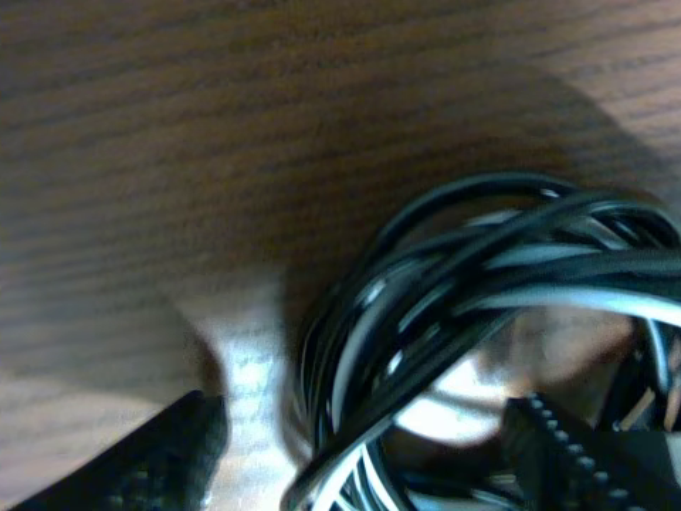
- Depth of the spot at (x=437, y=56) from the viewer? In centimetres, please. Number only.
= 7.4
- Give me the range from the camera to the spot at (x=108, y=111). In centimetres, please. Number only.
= 7.4
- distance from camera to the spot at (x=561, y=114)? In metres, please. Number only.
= 0.080
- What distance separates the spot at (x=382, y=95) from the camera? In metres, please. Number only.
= 0.076
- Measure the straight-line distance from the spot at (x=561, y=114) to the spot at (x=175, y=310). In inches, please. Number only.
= 3.2
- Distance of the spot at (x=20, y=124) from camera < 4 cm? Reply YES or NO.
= NO
